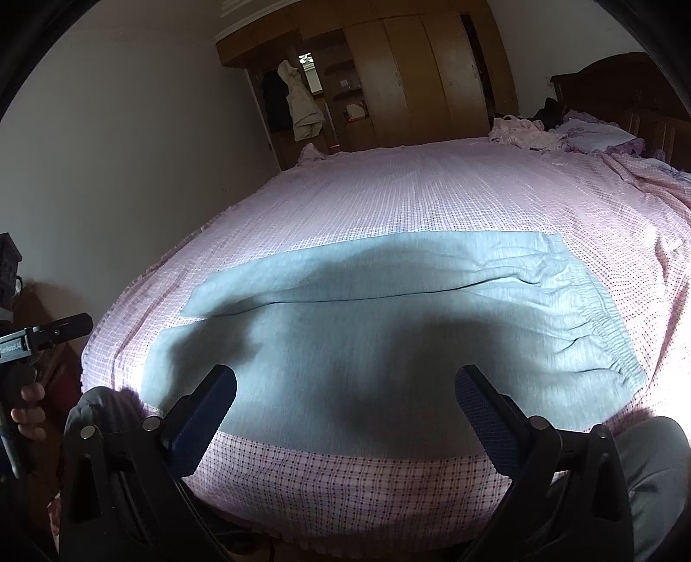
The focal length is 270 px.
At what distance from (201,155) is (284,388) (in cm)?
245.5

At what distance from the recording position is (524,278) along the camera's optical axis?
10.30 inches

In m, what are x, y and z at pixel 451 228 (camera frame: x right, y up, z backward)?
(0.172, 0.102, -0.393)

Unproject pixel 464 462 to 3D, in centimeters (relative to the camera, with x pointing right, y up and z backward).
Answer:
(9.0, -12.8, -15.5)

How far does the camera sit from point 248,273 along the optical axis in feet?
1.473

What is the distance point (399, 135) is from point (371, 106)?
43.1 cm

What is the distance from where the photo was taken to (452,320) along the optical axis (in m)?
0.251

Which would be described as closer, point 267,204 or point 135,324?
point 135,324

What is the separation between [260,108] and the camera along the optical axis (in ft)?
8.856

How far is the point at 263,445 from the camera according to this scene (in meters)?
0.208

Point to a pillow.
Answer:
(596, 134)

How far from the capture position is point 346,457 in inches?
7.32

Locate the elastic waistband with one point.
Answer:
[604, 337]

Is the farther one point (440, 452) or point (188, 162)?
point (188, 162)

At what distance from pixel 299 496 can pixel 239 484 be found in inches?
2.50

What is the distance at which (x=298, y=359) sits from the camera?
27.1 cm

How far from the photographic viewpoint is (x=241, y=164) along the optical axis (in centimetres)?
244.8

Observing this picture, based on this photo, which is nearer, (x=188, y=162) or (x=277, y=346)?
(x=277, y=346)

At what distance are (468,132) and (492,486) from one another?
280.1cm
